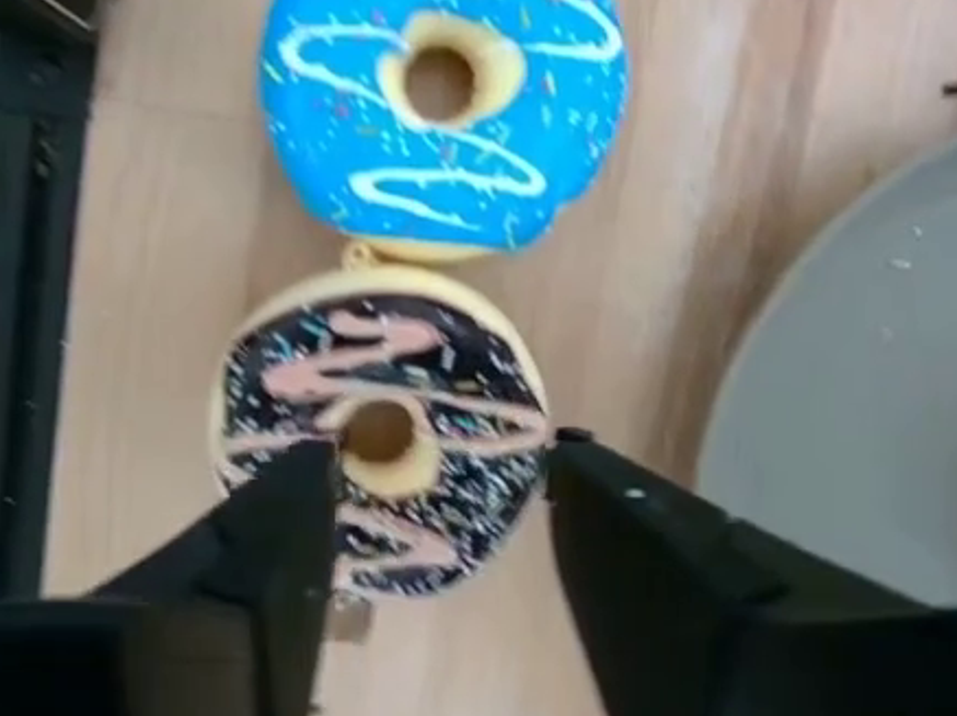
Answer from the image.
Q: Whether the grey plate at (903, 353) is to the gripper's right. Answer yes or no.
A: Yes
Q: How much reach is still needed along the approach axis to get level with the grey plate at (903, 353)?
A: Approximately 7.6 centimetres
